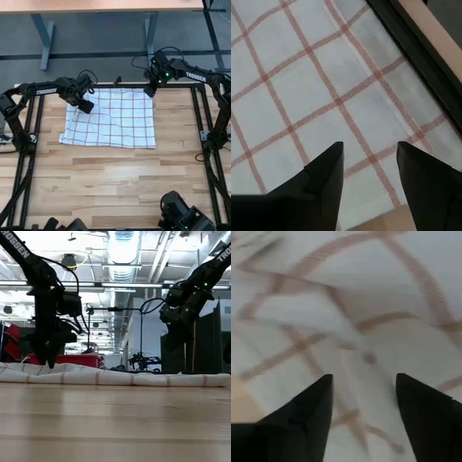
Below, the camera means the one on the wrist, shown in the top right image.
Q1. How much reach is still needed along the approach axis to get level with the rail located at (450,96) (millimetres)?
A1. Approximately 80 millimetres

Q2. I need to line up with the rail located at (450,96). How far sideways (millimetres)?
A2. Right: 76 millimetres

